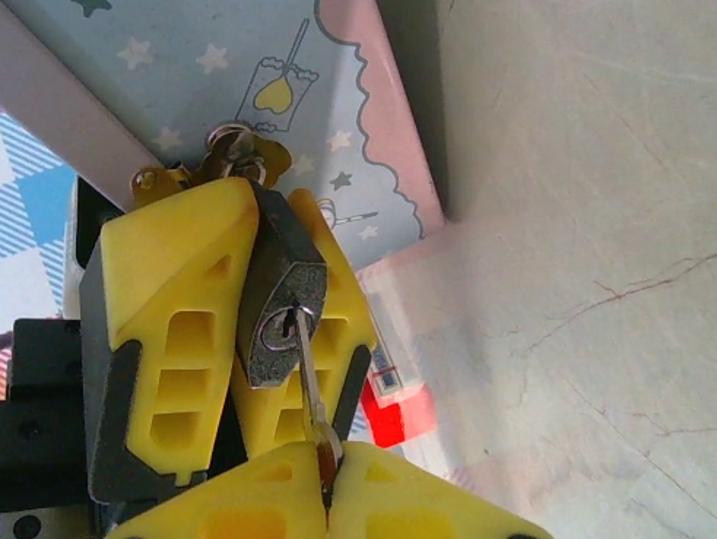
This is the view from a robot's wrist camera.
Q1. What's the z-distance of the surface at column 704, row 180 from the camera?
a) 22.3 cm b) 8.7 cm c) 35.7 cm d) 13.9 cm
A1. b

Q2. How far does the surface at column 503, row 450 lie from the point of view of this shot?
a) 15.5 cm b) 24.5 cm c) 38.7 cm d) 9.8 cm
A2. b

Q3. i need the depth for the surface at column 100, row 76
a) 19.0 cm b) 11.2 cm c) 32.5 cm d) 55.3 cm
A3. b

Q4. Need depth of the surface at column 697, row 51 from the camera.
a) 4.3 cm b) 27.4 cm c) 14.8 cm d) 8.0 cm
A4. d

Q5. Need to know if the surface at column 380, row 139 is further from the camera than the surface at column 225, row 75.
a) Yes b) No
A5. a

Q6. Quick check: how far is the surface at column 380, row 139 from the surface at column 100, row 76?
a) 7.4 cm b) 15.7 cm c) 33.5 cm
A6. a

